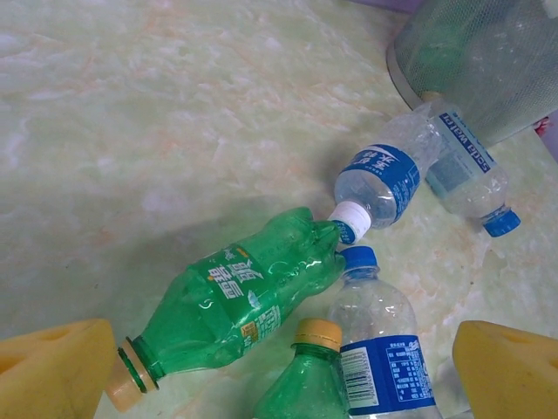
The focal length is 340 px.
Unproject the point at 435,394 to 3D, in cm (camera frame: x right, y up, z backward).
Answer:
(12.6, -15.0, -27.4)

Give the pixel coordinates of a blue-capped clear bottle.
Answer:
(378, 350)

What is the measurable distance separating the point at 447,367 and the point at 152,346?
24.9 centimetres

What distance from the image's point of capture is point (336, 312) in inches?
9.72

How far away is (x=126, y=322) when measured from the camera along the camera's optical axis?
8.29 inches

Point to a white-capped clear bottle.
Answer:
[384,175]

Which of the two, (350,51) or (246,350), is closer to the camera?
(246,350)

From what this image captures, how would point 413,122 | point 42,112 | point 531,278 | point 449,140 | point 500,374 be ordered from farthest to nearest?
point 531,278, point 449,140, point 413,122, point 42,112, point 500,374

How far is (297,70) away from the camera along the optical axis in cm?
39.0

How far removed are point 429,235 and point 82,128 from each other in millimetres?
332

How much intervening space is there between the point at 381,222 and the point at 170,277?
0.560 ft

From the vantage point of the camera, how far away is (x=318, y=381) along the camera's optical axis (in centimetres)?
19.7

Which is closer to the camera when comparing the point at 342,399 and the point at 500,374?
the point at 500,374

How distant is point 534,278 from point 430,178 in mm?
172

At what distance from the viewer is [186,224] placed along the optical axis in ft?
0.835

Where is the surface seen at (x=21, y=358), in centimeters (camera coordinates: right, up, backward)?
(-5.0, -2.9, -6.7)

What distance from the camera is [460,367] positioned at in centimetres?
9.0

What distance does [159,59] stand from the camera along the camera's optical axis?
315 millimetres

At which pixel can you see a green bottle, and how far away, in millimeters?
[248, 298], 187 millimeters

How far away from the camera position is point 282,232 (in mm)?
225
